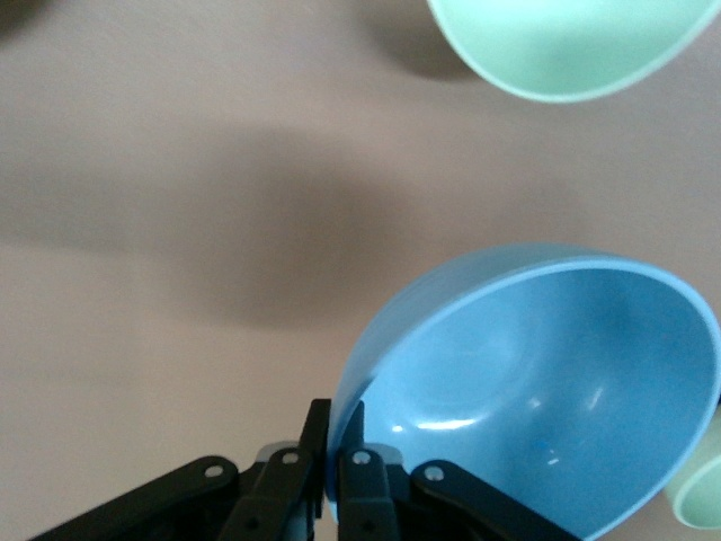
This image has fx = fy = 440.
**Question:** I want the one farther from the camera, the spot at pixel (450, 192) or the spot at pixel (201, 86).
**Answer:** spot at pixel (450, 192)

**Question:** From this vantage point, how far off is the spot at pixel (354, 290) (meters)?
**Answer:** 0.302

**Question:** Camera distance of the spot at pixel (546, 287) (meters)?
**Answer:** 0.166

